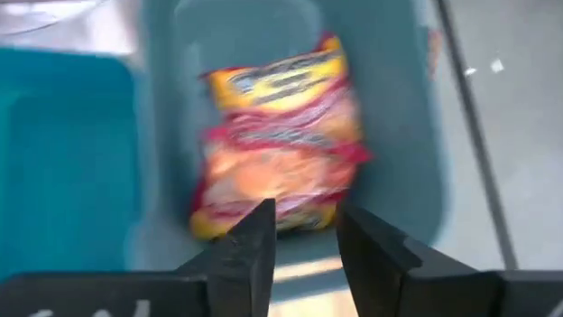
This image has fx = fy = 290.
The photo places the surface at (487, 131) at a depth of 349 mm.
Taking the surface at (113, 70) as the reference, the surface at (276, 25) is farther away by 74 mm.
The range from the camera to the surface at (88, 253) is 225 mm.
